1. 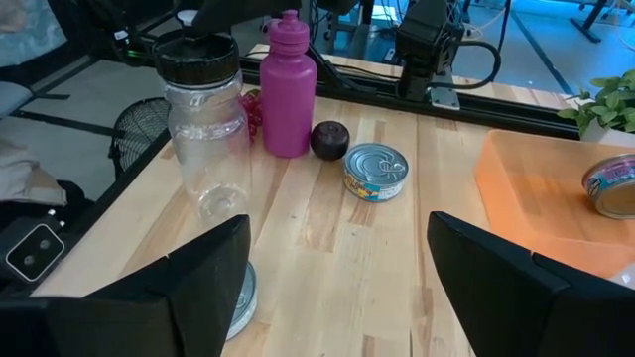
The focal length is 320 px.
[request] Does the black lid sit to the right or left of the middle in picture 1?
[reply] left
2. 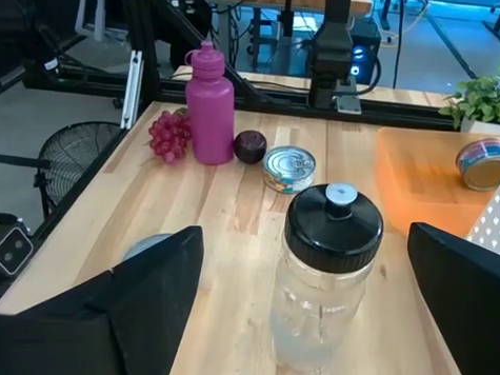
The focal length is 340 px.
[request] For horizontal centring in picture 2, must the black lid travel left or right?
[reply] left
